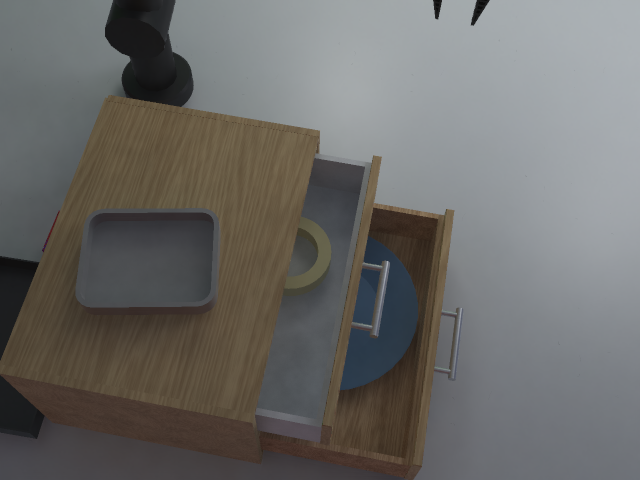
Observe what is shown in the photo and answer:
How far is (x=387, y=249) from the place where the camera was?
3.865 ft

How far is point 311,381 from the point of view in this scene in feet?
3.273

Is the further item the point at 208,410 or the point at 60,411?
the point at 60,411

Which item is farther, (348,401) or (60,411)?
(348,401)

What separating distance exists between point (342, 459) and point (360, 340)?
180mm

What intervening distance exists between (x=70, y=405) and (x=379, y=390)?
0.414 meters

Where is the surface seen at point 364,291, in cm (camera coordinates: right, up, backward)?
(6.6, -7.7, -116.6)

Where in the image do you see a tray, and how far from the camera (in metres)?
(149, 261), 0.955 metres

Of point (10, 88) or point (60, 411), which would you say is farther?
point (10, 88)

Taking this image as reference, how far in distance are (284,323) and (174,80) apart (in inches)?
20.19

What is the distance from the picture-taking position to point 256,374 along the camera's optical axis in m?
0.896

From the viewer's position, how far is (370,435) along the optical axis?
1071mm

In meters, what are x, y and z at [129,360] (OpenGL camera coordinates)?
(-0.219, -0.138, -0.900)

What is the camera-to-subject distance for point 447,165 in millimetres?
1294

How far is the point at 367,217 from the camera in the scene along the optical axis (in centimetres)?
100.8

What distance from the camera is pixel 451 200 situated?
4.144ft

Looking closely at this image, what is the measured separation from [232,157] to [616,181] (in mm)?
654

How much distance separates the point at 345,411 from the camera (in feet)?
3.563
